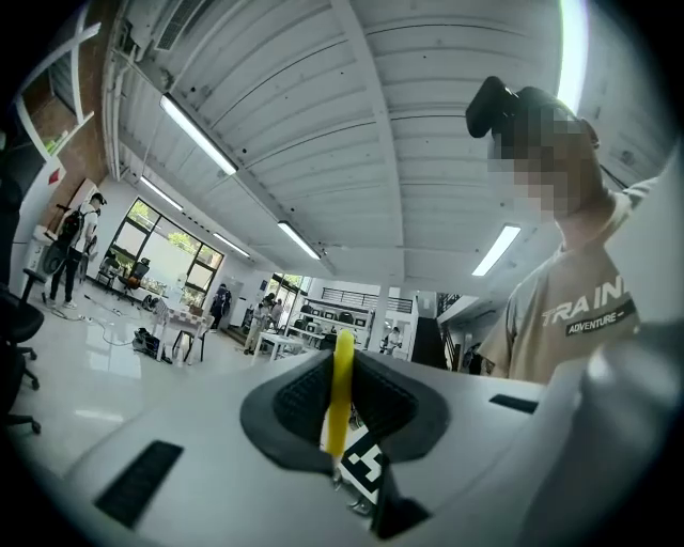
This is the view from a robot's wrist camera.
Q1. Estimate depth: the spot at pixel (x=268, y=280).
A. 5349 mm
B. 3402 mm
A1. A

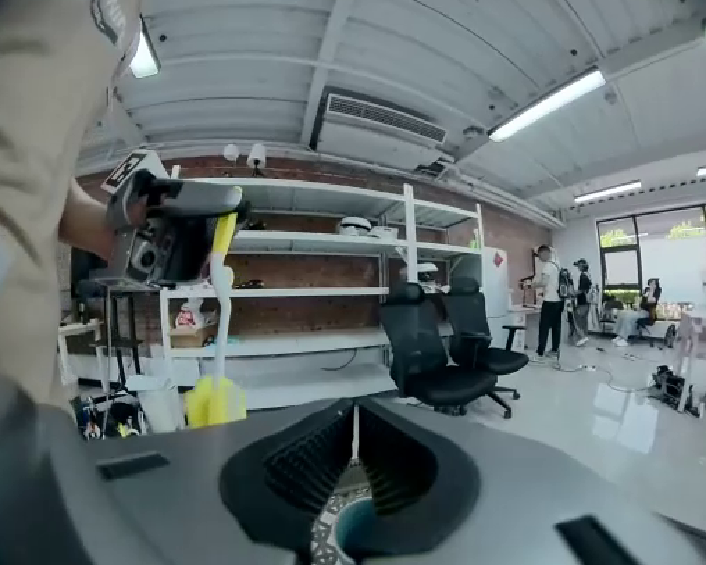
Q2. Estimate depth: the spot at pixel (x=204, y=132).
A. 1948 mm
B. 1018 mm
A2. A

